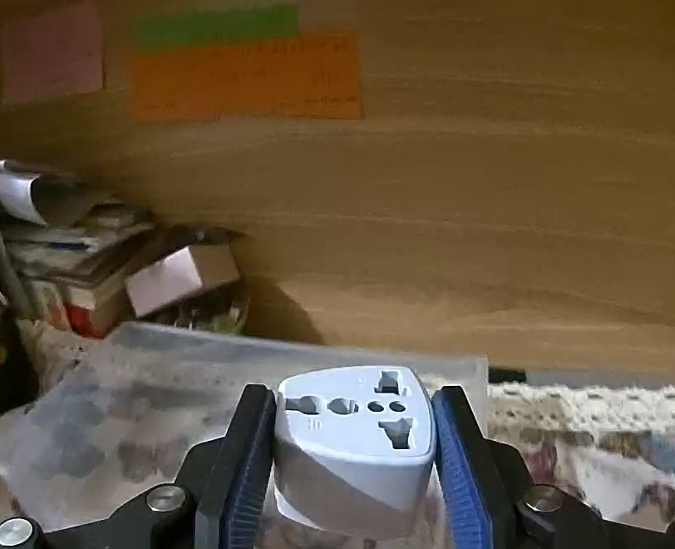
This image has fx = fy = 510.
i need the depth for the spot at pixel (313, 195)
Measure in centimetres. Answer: 41.4 cm
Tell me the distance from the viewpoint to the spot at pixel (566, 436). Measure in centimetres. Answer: 32.7 cm
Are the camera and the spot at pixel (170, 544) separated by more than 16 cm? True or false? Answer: False
